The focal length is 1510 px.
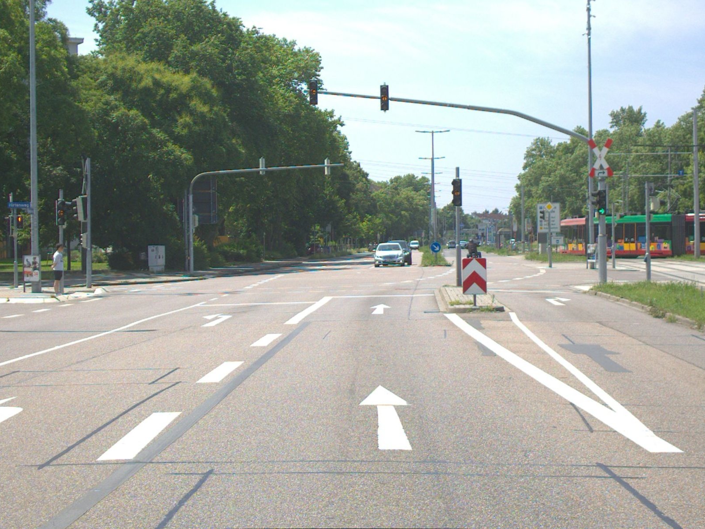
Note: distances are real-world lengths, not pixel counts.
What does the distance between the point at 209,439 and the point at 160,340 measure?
12754 millimetres

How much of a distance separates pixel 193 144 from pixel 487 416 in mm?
67091

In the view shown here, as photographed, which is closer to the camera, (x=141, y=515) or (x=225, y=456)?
(x=141, y=515)

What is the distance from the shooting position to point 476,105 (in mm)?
48716

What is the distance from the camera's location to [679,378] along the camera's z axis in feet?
57.6

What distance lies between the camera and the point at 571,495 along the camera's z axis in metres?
9.22

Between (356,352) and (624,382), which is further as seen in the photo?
(356,352)

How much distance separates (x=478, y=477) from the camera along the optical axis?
32.5 ft

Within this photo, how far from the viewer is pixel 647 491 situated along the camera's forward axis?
9.47 metres

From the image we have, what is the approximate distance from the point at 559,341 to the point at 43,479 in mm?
14717

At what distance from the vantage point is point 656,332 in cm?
2626

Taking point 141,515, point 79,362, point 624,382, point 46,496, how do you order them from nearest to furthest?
point 141,515, point 46,496, point 624,382, point 79,362

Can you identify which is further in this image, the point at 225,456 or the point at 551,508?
the point at 225,456

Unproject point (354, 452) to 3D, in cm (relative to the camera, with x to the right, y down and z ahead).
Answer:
(1, 137, 1106)

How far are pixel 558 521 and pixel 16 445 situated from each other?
5.10 metres

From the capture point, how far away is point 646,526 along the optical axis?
829 centimetres

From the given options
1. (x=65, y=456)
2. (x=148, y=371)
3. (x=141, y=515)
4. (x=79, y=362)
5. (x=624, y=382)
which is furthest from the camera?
(x=79, y=362)

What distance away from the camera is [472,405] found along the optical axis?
14.3 metres

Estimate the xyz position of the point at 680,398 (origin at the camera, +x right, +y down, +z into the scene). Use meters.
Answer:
(3.31, 1.34, 15.26)

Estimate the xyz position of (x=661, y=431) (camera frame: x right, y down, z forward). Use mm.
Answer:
(2547, 1367, 12474)

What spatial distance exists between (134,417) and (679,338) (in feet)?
44.5

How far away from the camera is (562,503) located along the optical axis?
8937mm

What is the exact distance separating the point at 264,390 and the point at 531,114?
3408 cm
